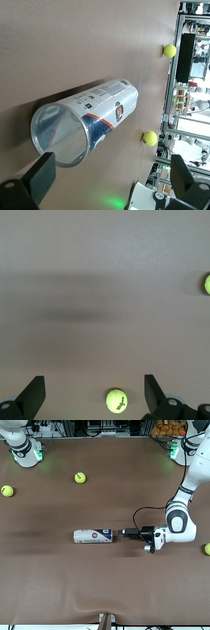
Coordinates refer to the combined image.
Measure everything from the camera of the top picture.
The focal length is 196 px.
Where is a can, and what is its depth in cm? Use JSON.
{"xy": [88, 119], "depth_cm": 21.8}
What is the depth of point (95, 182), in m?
0.434
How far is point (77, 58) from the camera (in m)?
0.290
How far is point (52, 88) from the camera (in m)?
0.247
